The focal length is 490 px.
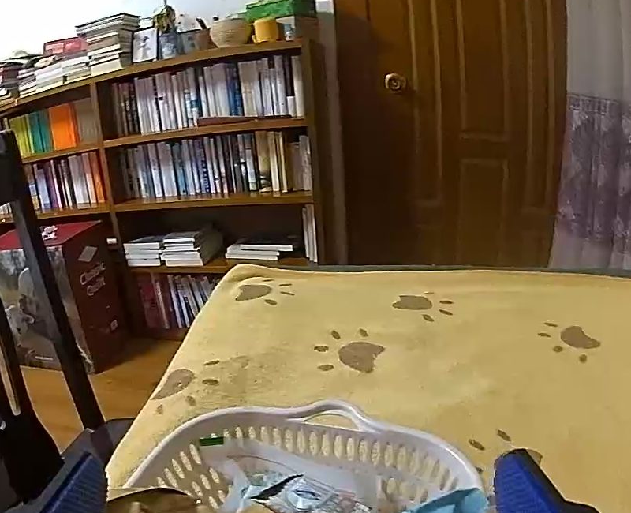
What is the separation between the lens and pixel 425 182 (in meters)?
1.762

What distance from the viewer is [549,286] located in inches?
20.92

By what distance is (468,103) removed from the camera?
5.338 ft

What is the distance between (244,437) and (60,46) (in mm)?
1888

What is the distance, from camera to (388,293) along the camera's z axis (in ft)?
1.717

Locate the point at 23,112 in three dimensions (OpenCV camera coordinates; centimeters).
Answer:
(-128.0, -68.5, 182.0)

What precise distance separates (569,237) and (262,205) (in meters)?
1.109

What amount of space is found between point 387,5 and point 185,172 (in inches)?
37.75

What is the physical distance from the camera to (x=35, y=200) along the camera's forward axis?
1.931m

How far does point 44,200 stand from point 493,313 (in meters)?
2.033

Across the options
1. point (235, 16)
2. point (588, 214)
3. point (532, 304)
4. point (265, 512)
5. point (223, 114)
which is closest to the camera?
point (265, 512)

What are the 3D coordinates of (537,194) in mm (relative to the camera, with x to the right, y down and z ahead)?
(825, -249, 1674)

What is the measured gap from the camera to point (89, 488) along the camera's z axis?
9.0cm

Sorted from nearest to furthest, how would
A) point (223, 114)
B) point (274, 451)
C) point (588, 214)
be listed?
point (274, 451), point (588, 214), point (223, 114)

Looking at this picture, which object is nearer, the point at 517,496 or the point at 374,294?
the point at 517,496

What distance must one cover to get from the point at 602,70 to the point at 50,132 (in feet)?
6.753

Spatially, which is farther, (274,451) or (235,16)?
(235,16)

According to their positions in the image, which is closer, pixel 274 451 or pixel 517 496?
pixel 517 496

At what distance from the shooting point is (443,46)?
157.5 centimetres

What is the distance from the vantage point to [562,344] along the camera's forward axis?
1.381 feet

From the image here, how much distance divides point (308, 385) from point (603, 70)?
1325 millimetres

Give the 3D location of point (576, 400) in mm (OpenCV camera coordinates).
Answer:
(218, 112, 347)

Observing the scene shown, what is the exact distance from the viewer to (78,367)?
0.769m
